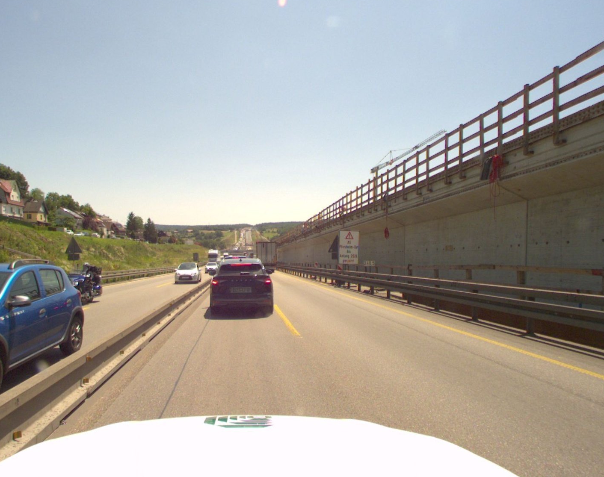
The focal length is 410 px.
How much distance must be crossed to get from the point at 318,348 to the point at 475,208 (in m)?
12.8

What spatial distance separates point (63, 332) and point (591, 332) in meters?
9.37

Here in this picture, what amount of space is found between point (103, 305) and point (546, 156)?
1441 cm

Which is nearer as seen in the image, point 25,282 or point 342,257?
point 25,282

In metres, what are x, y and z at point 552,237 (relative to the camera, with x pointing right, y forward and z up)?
(7.20, 13.85, -0.01)

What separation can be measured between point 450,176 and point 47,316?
1579 cm

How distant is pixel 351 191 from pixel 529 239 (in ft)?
58.1

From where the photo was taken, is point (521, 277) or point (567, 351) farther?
point (521, 277)

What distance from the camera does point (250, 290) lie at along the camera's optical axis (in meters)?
11.0

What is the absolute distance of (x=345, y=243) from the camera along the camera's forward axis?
82.1ft

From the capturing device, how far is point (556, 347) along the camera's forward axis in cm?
772

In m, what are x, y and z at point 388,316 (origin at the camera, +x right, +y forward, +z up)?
(2.11, 11.21, -2.01)

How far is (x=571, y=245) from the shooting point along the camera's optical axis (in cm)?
1313

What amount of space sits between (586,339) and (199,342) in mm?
7241

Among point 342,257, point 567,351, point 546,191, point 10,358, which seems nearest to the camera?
point 10,358

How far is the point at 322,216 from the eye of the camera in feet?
140

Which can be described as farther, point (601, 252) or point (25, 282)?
point (601, 252)

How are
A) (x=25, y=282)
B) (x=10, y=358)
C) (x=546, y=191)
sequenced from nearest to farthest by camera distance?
(x=10, y=358) < (x=25, y=282) < (x=546, y=191)

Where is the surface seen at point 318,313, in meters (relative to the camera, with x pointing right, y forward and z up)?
(0.34, 11.84, -2.10)

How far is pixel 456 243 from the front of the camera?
19.3 meters

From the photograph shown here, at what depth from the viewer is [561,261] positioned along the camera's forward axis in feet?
44.2

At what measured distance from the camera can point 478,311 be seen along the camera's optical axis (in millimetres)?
12223

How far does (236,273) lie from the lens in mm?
10946
